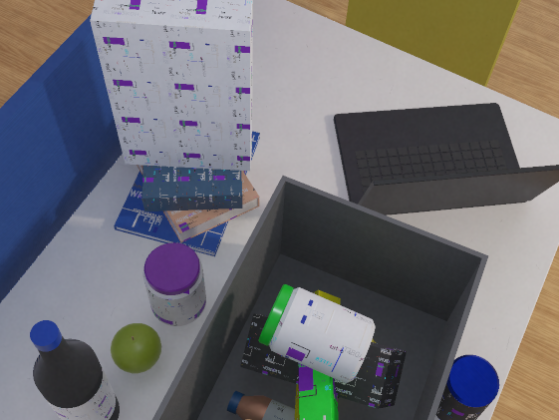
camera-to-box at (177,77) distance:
1.051 m
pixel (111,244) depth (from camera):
1.262 m
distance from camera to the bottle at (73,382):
0.936 m
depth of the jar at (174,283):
1.095 m
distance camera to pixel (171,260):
1.113 m
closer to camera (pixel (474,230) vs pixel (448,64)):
Pixel (474,230)
